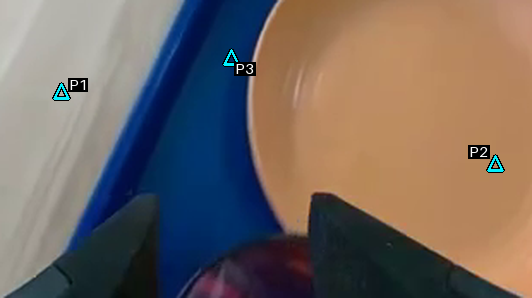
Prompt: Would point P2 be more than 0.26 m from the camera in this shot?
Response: yep

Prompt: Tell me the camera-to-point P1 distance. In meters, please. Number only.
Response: 0.333

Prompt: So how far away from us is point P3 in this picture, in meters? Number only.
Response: 0.366

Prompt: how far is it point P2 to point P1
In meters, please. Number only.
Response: 0.295

